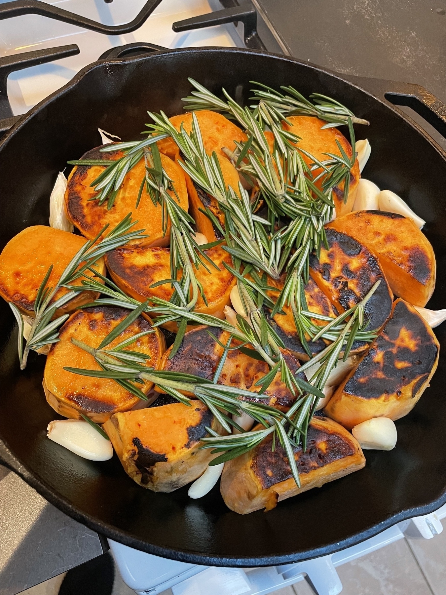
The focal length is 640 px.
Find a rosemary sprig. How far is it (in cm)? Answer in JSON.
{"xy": [66, 281], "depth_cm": 34.5}
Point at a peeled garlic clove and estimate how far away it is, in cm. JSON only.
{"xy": [80, 439], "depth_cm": 33.8}
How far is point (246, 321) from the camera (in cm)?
33.7
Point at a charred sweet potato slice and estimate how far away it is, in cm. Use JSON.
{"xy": [276, 473], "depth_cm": 32.4}
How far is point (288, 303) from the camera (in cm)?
34.9
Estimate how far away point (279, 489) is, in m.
0.325
